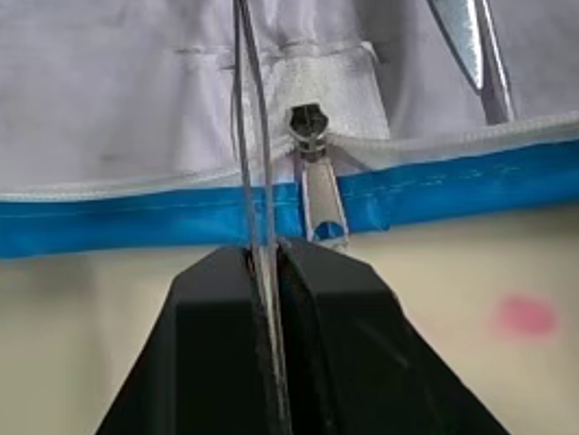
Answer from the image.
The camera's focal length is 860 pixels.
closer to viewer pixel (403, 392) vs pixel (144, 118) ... pixel (403, 392)
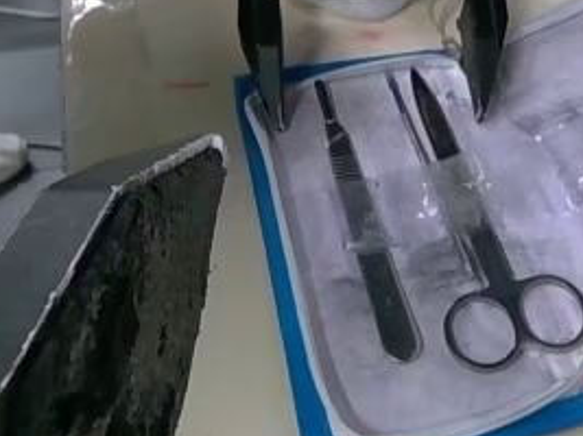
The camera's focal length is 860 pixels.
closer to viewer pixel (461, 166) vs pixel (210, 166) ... pixel (210, 166)
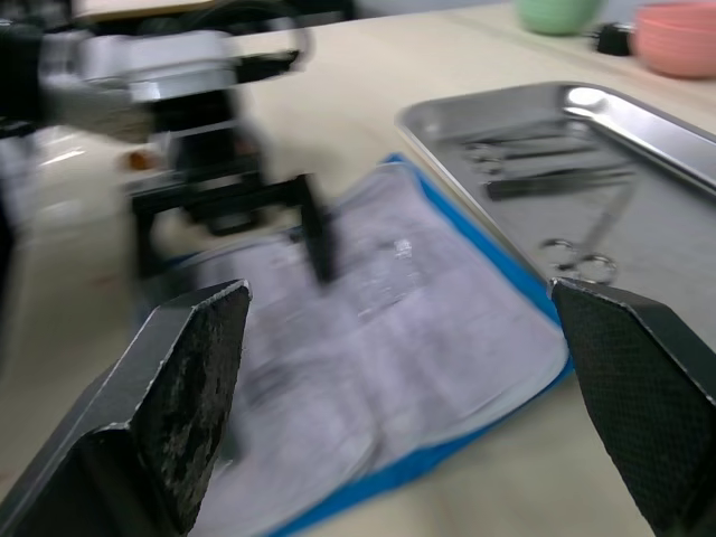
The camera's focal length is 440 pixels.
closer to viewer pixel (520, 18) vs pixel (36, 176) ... pixel (36, 176)
